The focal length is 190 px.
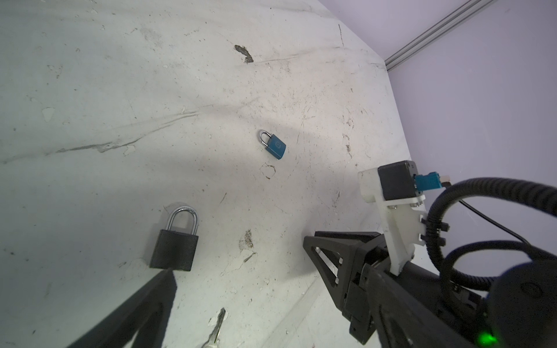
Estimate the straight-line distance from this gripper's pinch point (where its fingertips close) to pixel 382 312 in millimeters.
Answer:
49

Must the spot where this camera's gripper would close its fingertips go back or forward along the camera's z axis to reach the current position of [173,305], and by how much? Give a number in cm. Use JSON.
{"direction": "forward", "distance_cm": 7.0}

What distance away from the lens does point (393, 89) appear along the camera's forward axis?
726 mm

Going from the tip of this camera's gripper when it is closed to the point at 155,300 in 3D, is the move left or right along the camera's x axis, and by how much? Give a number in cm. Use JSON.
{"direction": "left", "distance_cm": 4.8}

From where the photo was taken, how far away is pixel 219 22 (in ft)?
0.913

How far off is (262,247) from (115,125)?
0.596ft

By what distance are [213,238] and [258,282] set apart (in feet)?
0.221

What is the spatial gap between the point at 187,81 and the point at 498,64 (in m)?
0.777

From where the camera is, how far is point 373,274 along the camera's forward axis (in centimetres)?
9.3

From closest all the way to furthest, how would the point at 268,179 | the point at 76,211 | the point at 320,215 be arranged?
the point at 76,211 < the point at 268,179 < the point at 320,215

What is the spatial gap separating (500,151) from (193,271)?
0.751 m

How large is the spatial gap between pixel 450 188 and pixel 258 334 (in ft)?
0.690

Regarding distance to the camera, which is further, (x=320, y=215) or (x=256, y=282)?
(x=320, y=215)

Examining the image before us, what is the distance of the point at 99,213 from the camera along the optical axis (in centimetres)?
15.2

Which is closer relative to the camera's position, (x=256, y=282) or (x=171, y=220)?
(x=171, y=220)

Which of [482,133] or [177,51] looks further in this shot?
[482,133]

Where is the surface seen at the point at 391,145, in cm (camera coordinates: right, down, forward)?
(32.5, -6.7, 53.9)

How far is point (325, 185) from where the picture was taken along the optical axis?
0.323 m

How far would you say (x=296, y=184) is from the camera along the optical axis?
0.935 ft

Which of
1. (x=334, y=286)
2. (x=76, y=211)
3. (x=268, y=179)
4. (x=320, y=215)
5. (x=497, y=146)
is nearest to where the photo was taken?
(x=76, y=211)

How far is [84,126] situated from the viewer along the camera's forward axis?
16.0cm

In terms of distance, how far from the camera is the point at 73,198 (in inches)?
5.72

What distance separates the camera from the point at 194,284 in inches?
6.96

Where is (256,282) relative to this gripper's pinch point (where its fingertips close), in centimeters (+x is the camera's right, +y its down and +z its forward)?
(-1.8, 6.1, 11.7)

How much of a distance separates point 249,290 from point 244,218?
2.74 inches

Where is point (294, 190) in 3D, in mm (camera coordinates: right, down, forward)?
(30, 25, 280)

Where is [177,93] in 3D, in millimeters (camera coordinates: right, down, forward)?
(-105, -80, 214)
